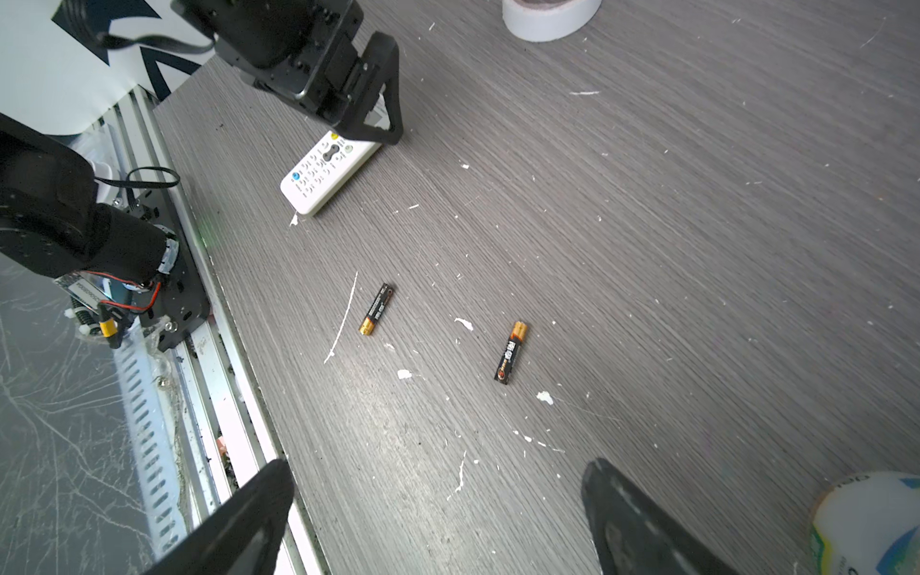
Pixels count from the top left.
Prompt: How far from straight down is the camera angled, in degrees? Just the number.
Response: 21

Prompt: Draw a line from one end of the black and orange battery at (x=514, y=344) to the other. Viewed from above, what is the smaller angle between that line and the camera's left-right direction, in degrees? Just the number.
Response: 66

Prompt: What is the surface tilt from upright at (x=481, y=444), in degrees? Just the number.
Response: 90

